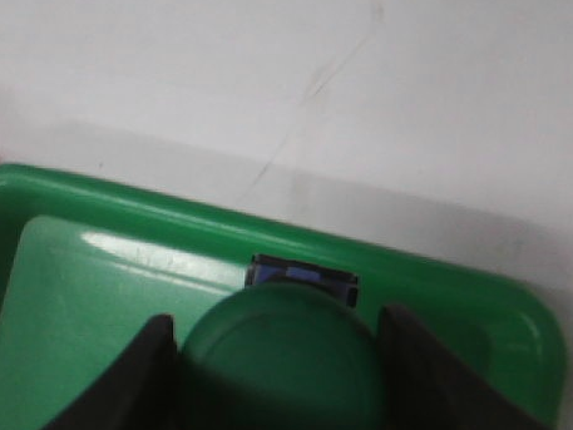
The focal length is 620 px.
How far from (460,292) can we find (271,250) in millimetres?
73

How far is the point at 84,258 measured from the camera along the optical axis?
0.903 ft

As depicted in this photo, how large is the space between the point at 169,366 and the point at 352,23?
207 millimetres

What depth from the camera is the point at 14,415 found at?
276mm

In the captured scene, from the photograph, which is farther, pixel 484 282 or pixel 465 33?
pixel 465 33

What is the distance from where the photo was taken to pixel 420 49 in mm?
267

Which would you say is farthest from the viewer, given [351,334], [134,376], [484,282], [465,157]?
[465,157]

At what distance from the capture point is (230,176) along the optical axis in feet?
0.889

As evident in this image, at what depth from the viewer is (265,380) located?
10.4 centimetres

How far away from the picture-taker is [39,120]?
0.920ft

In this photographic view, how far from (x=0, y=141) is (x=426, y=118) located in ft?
0.631

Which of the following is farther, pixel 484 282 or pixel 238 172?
pixel 238 172

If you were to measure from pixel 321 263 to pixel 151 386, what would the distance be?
0.502 feet

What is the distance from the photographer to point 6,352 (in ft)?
0.909

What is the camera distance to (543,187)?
25.9 centimetres

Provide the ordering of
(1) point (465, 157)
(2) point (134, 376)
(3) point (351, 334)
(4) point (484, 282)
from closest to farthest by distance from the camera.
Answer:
(2) point (134, 376), (3) point (351, 334), (4) point (484, 282), (1) point (465, 157)

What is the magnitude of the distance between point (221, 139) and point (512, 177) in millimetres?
125

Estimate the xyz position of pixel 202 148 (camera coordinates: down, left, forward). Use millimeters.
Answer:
(-30, 37, 273)

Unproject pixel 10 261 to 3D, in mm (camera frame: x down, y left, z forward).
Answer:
(21, 124, 277)

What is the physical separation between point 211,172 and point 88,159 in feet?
0.187

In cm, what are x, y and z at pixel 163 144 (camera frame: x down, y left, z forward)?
(-3.1, 5.5, 27.5)

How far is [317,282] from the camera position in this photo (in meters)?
0.157
